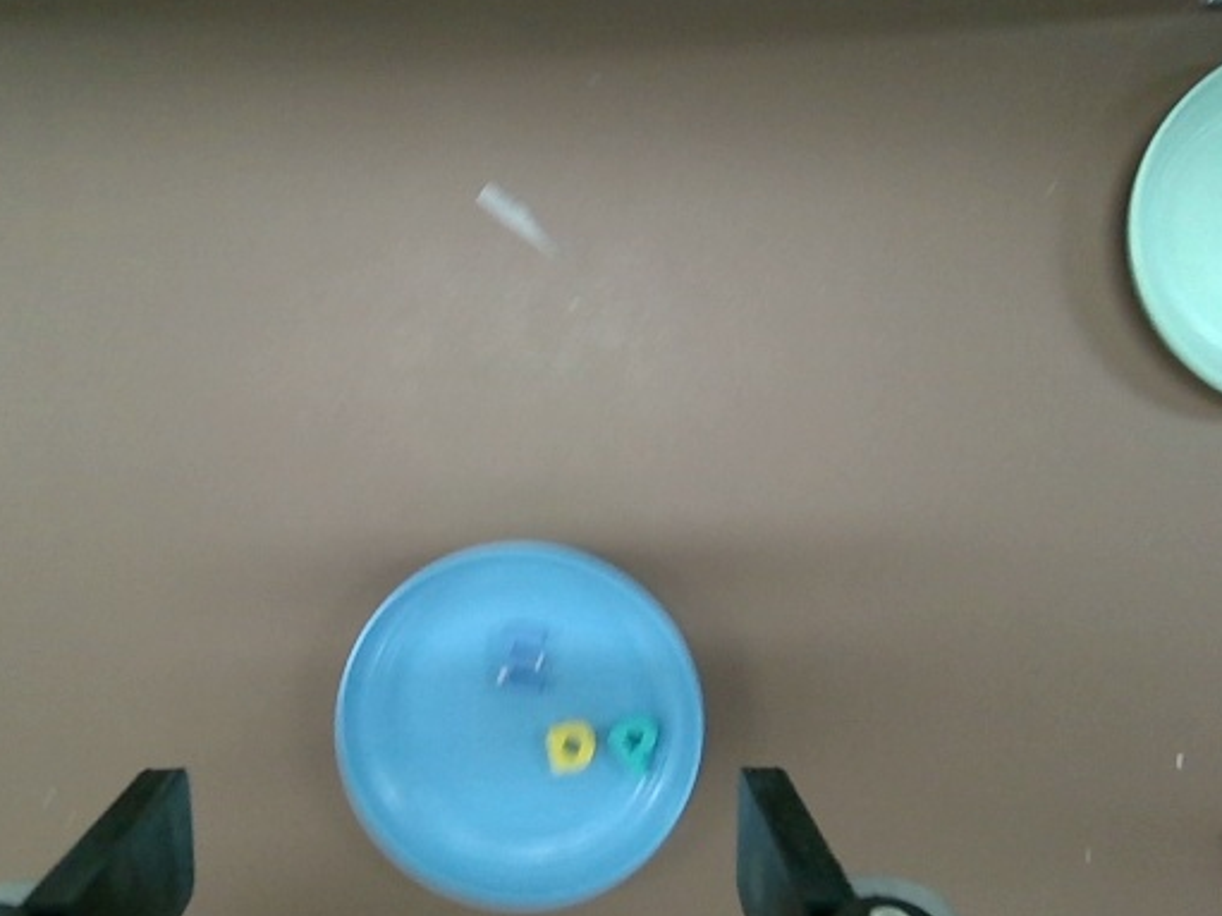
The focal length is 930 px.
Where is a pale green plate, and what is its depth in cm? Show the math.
Position in the image: (1213, 312)
Endpoints: (1205, 77), (1205, 381)
Span in the image = 381 - 77 = 304 px
Real span: about 15.9 cm
Distance = focal length * real span / span in the image = 930 * 15.9 / 304 = 48.6 cm
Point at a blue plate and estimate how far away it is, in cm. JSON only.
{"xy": [390, 670], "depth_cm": 51.2}
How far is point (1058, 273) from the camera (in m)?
0.506
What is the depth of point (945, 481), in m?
0.511
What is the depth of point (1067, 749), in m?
0.511
